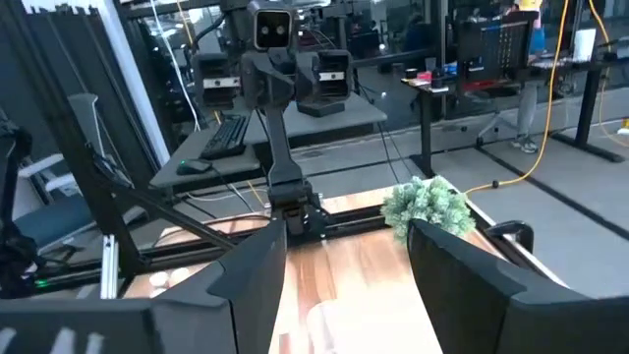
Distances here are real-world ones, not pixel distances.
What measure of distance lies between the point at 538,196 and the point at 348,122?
1911 millimetres

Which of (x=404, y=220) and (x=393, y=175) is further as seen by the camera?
(x=393, y=175)

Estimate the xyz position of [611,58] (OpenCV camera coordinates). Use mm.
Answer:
(2126, -864, 2307)

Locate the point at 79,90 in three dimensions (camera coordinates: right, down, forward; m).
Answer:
(-1.962, -0.693, 2.546)

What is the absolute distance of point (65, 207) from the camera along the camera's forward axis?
5.660ft

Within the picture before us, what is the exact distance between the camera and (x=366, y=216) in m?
0.729

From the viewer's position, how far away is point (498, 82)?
2.185 metres

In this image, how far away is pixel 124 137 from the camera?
2916mm

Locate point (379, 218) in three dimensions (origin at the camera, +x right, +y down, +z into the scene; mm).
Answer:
(131, 94, 711)

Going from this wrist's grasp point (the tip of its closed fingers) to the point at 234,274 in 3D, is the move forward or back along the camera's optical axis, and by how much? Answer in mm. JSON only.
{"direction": "back", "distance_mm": 42}

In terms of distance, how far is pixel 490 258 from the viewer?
0.074 meters

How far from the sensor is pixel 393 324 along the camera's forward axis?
0.473m

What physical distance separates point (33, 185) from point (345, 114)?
7.634 feet

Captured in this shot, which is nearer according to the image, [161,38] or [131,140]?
[131,140]

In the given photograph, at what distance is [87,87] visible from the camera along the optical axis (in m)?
2.630

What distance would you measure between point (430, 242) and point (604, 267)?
2089 millimetres

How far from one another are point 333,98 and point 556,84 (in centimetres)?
308.6

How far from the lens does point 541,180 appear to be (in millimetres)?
2418

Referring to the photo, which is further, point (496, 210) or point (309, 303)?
point (496, 210)

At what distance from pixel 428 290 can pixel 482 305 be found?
25mm

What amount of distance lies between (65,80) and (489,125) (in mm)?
3949

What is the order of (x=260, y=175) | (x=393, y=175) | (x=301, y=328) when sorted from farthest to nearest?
1. (x=393, y=175)
2. (x=260, y=175)
3. (x=301, y=328)

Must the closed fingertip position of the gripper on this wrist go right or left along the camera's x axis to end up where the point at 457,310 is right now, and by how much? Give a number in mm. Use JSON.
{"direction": "right", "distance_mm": 21}

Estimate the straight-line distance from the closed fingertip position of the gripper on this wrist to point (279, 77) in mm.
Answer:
299

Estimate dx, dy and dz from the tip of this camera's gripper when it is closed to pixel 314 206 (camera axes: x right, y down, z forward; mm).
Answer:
(-25, 52, 632)

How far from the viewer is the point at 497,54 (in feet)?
6.893

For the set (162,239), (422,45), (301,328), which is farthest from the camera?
(422,45)
